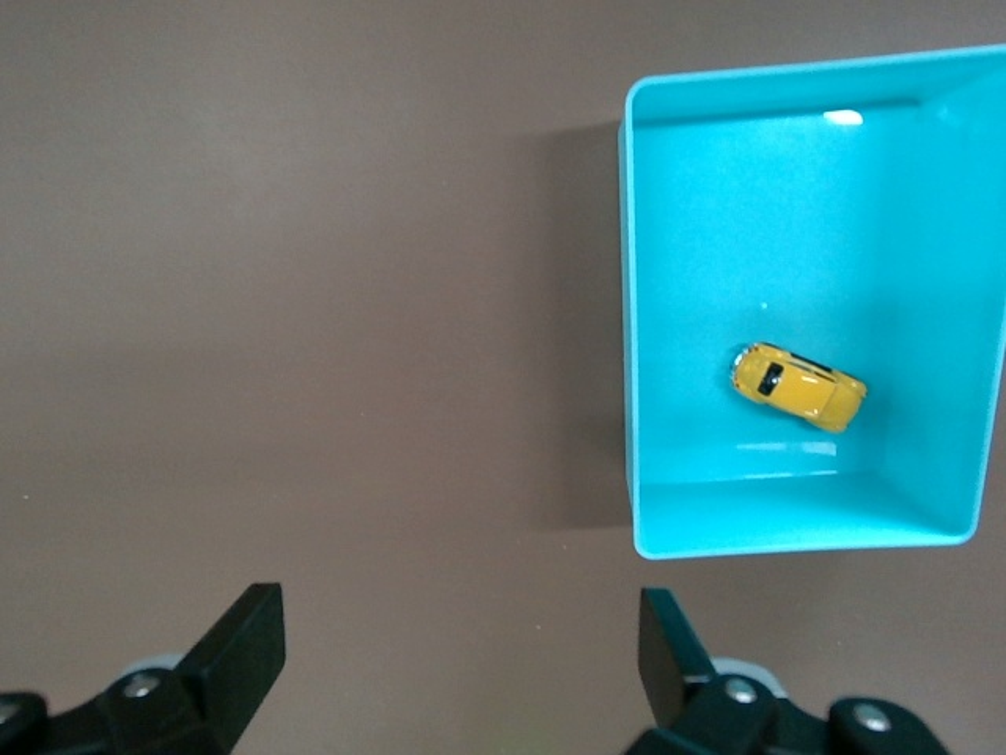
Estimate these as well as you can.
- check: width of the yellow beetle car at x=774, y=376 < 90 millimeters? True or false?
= true
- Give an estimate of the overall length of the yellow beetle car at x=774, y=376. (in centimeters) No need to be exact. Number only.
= 10
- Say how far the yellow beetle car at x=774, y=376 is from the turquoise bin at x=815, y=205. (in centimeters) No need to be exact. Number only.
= 14
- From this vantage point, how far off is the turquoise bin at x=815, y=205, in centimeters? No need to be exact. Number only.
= 47
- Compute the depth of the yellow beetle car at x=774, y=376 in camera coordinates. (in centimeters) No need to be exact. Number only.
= 47
